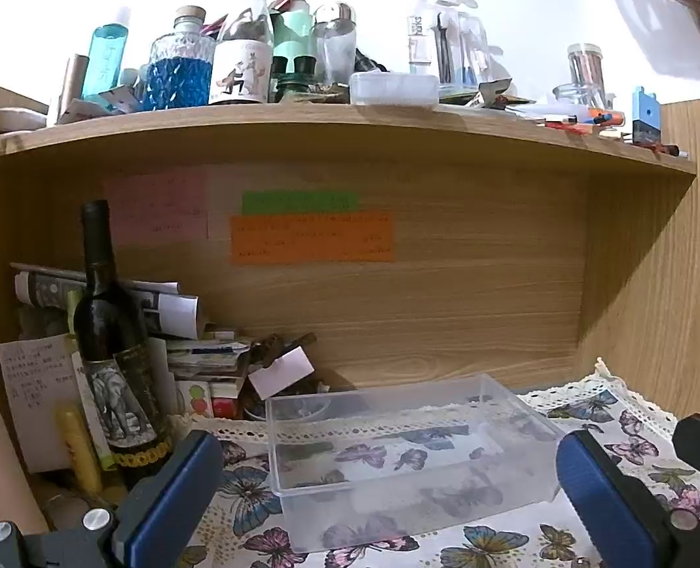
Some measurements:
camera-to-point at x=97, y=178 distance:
438 mm
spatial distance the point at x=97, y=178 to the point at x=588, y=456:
561 mm
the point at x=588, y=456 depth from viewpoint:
83 mm
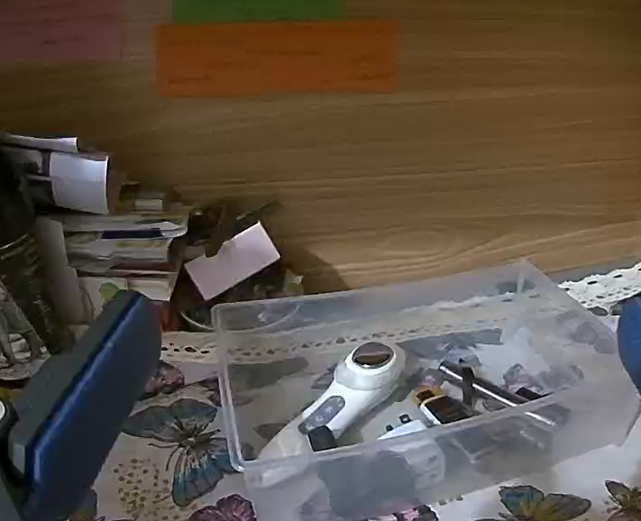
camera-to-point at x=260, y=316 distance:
418 mm
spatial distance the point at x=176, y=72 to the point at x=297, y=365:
261 mm
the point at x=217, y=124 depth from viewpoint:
462 mm
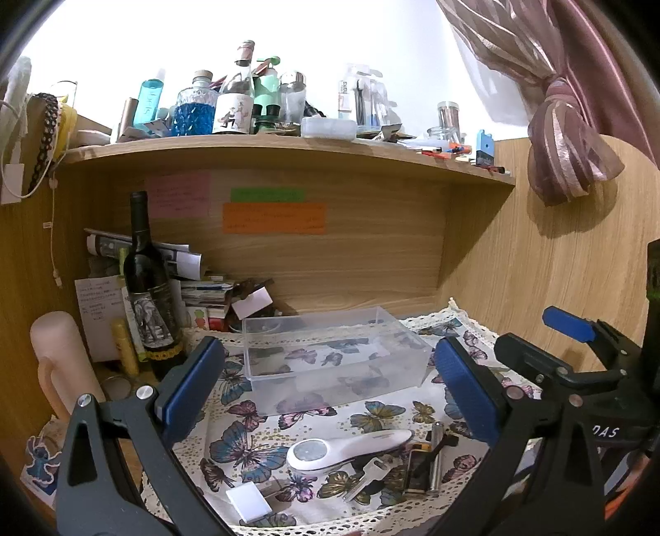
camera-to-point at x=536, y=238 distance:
342 mm
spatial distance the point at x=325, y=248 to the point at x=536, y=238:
427 mm
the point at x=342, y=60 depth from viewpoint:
450 mm
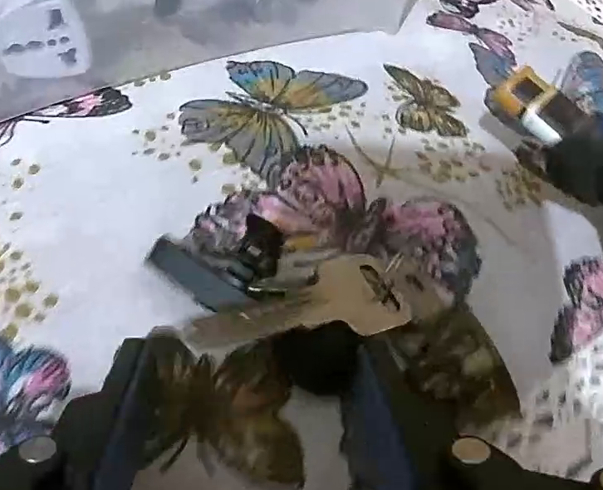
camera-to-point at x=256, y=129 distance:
180 mm
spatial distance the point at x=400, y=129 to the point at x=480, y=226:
52 mm
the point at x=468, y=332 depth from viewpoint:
145 mm
